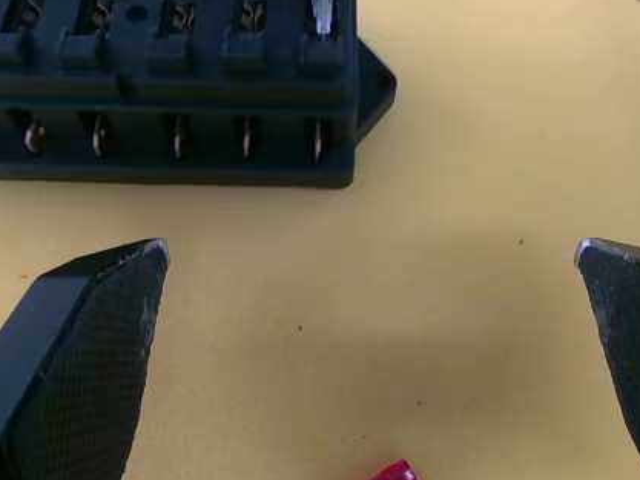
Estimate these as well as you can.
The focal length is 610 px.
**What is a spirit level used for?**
It is used to check whether a surface is perfectly horizontal or vertical.

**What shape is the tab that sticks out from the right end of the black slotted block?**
It is roughly triangular, with a blunted tip.

**Distance from pixel (215, 36) to the black fuse box near (132, 77)?**
around 1.8cm

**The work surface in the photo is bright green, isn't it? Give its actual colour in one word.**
Yellow

**Report the depth value at the black fuse box near (132, 77).**
around 11.1cm

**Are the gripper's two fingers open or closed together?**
Wide open

**If I'm looking through this camera, how far away is pixel (419, 200)?**
around 13.2cm

